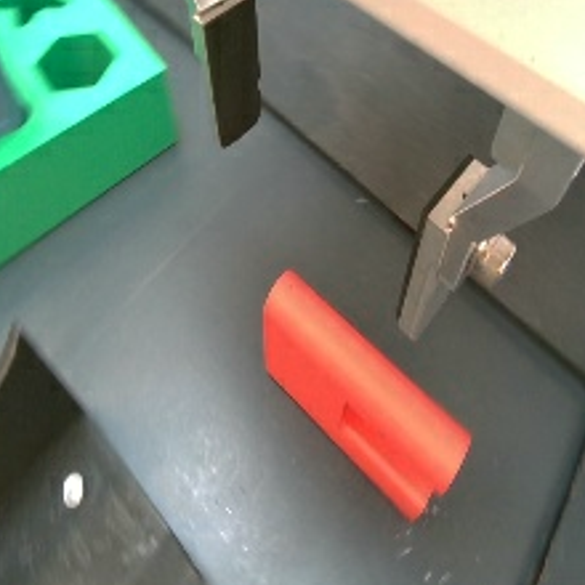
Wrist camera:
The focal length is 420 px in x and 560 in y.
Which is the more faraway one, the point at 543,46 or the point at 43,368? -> point at 43,368
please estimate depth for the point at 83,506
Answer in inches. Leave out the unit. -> 8.2
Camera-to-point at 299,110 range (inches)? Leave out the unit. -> 12.6
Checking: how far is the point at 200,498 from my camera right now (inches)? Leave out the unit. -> 8.6
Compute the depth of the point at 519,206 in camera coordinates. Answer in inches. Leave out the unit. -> 3.5
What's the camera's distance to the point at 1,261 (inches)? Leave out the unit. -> 10.6
